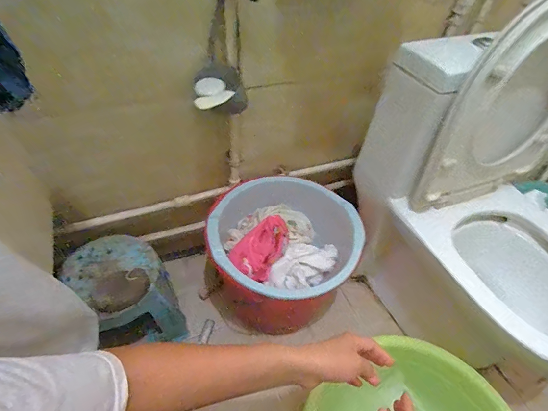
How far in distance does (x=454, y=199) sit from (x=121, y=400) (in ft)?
2.631

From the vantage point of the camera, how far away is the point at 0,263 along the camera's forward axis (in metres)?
0.294

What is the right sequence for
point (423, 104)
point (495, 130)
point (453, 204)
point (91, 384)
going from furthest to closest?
point (453, 204) → point (495, 130) → point (423, 104) → point (91, 384)

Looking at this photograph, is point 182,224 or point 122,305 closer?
point 122,305

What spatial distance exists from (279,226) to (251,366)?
45.4 centimetres

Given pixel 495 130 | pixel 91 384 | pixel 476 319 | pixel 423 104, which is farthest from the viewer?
pixel 476 319

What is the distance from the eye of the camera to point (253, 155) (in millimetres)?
943

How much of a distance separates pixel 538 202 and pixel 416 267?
1.395 ft

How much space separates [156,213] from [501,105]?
0.853 m

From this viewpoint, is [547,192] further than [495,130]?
Yes

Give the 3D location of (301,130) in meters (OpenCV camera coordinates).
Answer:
(0.079, -0.218, 0.986)

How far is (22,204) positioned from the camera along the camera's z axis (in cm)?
70.3

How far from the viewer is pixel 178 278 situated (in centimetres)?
112.3

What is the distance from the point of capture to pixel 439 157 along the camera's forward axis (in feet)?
2.261

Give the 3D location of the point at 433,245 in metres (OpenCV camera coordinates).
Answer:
(0.364, 0.091, 0.773)

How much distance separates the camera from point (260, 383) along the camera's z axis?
40.2 centimetres

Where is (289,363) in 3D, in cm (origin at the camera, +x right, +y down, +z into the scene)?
(1.8, 18.5, 39.8)

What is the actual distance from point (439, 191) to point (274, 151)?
447 mm

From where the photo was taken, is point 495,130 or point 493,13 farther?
point 493,13

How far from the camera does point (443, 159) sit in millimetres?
684

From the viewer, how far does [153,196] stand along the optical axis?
0.902 m

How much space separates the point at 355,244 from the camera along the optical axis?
30.71 inches

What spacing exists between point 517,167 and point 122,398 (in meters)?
0.943
